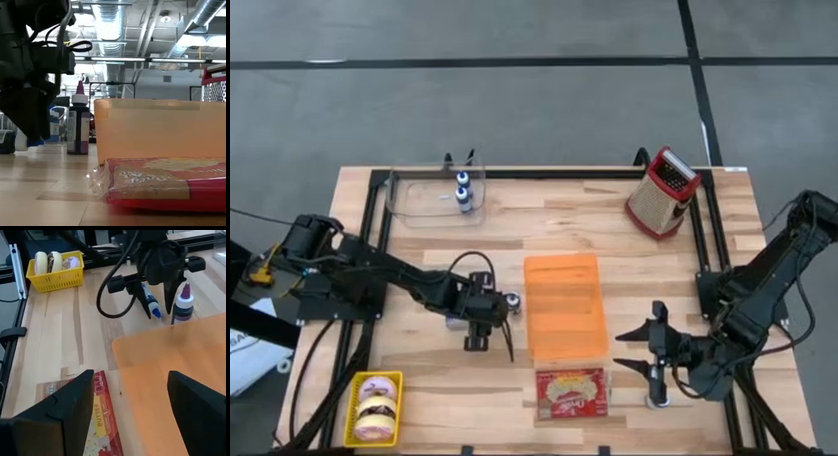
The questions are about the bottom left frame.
farther from camera: the point at (127, 327) than the point at (158, 252)? True or false?
true

Distance from the point at (127, 327) to the point at (114, 404)? Roughly is fine.
18 centimeters

How far is the point at (22, 295) located from the point at (73, 314)? Roughly is fine.
18 centimeters

the depth at the point at (200, 260)? Roughly is fine.
36 centimeters

